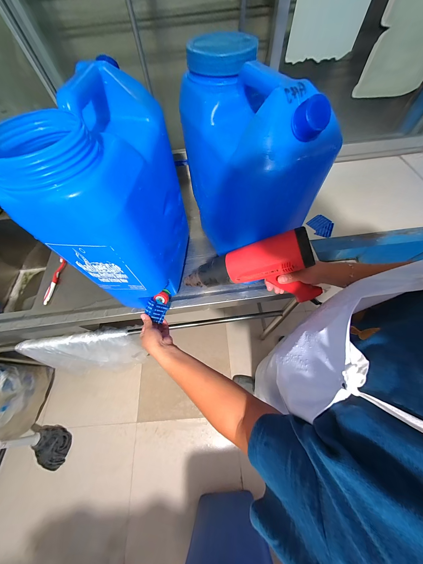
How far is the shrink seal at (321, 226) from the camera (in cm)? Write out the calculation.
Opposite edges: (313, 217), (330, 237)
Real span ~ 9.6 cm
Apparent span = sqrt((330 - 313)**2 + (237 - 217)**2) = 26 px
Focal length ~ 190 px
Depth = focal length * real span / apparent span = 190 * 9.6 / 26 = 70.2 cm
